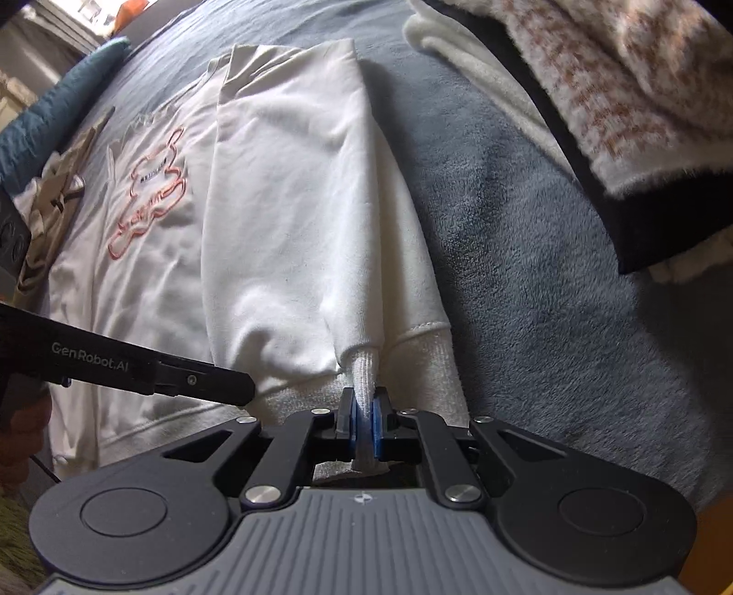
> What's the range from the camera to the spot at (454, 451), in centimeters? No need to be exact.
~7 centimeters
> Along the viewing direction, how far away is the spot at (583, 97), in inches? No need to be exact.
~4 inches
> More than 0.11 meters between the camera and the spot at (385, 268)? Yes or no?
yes
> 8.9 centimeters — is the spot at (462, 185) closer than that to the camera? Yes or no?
no
